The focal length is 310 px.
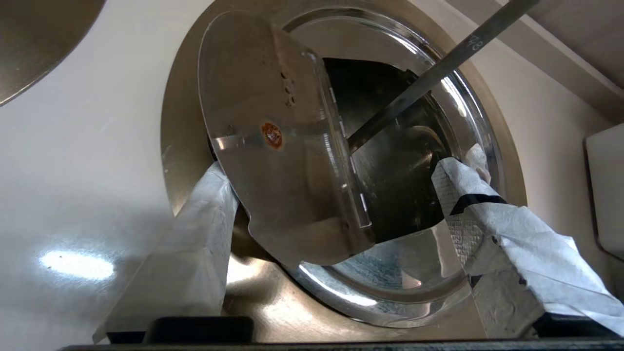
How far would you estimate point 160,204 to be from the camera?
145 mm

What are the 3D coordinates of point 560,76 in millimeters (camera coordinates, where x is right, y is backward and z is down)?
(291, -366, -118)

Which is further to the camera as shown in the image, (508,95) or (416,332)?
(508,95)

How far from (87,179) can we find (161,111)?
4.6 centimetres

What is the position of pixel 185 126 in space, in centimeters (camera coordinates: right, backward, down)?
(-6.3, -15.2, -2.4)

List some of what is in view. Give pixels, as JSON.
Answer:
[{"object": "stainless lid", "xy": [273, 146]}]

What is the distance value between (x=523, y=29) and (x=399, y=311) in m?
0.326

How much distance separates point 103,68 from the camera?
155 millimetres

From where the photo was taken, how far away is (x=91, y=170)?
137 millimetres

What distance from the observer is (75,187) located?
5.24 inches

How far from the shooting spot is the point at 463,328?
0.619 ft

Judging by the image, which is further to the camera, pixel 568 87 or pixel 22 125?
pixel 568 87

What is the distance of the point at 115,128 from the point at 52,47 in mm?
49

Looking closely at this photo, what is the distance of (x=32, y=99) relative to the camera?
13.7 cm

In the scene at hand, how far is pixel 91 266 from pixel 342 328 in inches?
4.41

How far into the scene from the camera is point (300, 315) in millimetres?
142

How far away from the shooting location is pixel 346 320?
15.0 centimetres

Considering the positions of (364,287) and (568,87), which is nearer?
(364,287)
